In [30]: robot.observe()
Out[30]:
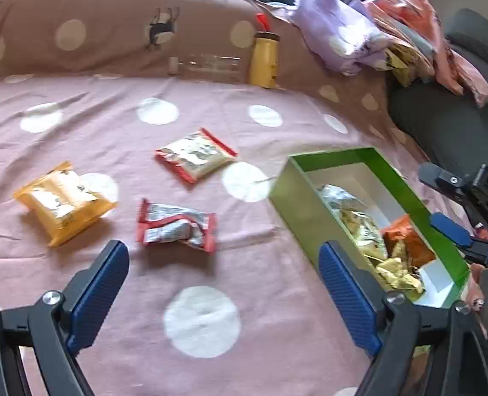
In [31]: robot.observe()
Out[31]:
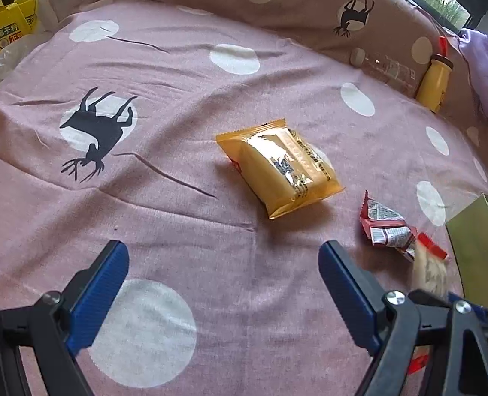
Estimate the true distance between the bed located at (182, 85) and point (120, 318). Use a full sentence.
The bed located at (182, 85) and point (120, 318) are 0.222 m apart.
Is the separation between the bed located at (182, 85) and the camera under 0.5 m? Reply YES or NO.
YES
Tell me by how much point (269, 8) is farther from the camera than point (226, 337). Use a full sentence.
The depth of point (269, 8) exceeds that of point (226, 337) by 0.256 m.
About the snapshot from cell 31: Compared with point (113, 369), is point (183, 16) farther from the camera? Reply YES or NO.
YES
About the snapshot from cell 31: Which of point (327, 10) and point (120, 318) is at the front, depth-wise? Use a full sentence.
Comparing point (327, 10) and point (120, 318), the smaller distance from the camera belongs to point (120, 318).
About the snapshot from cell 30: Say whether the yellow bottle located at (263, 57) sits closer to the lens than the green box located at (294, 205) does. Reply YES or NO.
NO
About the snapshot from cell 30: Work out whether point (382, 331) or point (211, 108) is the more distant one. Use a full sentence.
Between point (382, 331) and point (211, 108), the greater distance from the camera belongs to point (211, 108).
